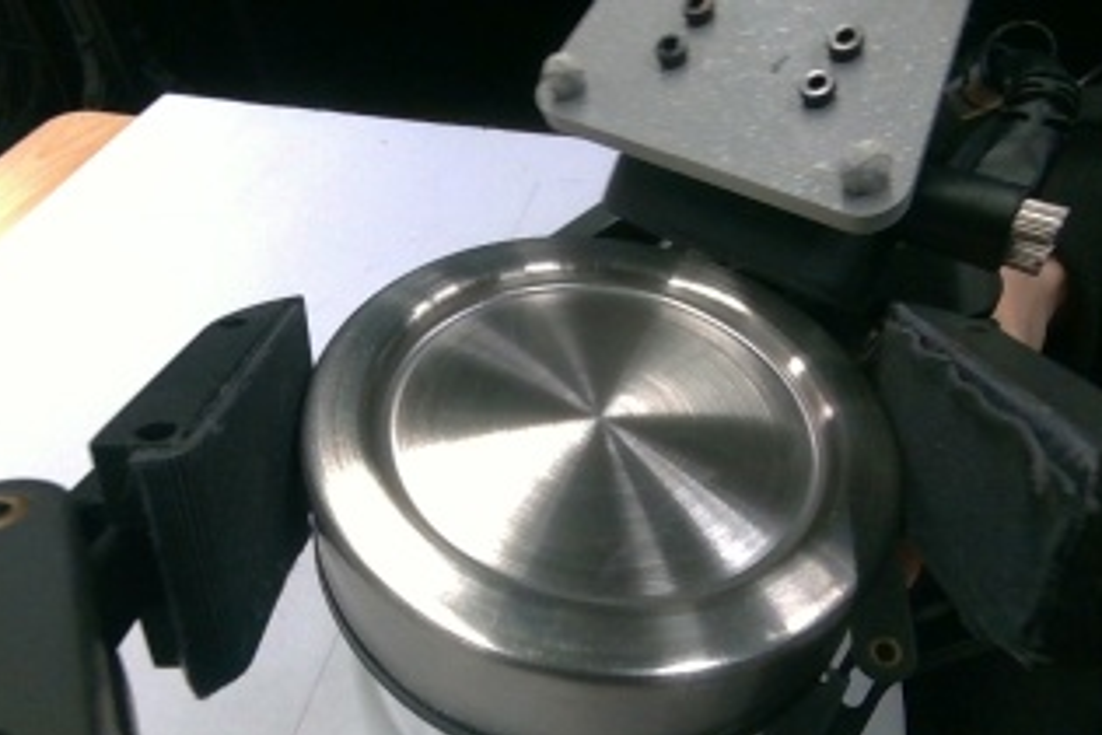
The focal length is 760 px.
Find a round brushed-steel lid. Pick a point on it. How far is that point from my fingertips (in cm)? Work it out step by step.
Where the fingertips would meet: at (579, 387), depth ≈ 10.8 cm
Round brushed-steel lid: at (599, 460), depth ≈ 8.7 cm
Ahead = object depth - fingertip depth = 8.7 - 10.8 = -2.1 cm
Right of the fingertips ≈ 0.1 cm
Down from the fingertips ≈ 0.9 cm
Distance = √(ahead² + right² + down²) = √((-2.1)² + 0.1² + 0.9²) = 2.3 cm
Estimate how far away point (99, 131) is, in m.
0.56
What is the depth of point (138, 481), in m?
0.07
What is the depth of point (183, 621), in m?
0.08
